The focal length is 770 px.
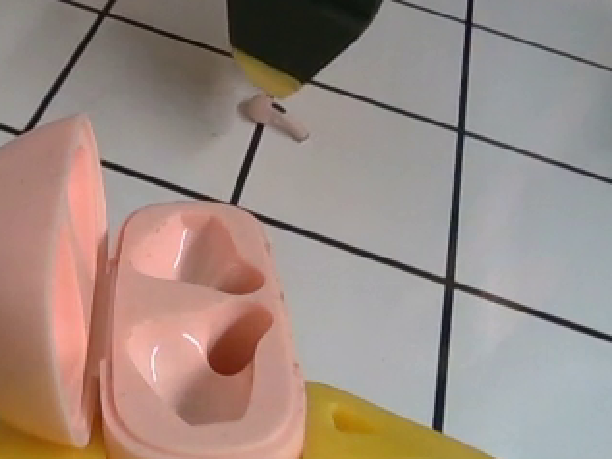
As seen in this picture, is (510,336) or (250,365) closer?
(250,365)

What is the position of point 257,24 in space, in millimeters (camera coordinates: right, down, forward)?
(-19, -83, 303)

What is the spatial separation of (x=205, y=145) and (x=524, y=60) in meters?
0.22

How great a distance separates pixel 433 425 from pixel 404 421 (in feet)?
0.77

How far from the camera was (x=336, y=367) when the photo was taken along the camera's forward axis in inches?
12.18

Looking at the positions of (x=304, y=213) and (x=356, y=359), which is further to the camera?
(x=304, y=213)

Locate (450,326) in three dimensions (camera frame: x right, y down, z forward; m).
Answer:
(0.059, 0.040, 0.337)

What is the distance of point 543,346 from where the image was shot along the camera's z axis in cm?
34.6

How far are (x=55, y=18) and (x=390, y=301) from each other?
0.733 feet

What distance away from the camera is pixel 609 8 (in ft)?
1.75

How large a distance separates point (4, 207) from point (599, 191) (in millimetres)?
389

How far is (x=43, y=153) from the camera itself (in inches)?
3.10

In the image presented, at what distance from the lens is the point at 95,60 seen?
0.37m

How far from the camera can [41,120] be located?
1.113ft

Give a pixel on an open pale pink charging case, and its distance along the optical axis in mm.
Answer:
(199, 380), 83 mm

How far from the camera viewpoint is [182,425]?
0.07m

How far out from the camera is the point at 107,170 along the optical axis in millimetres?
333

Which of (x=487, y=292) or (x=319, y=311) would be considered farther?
(x=487, y=292)
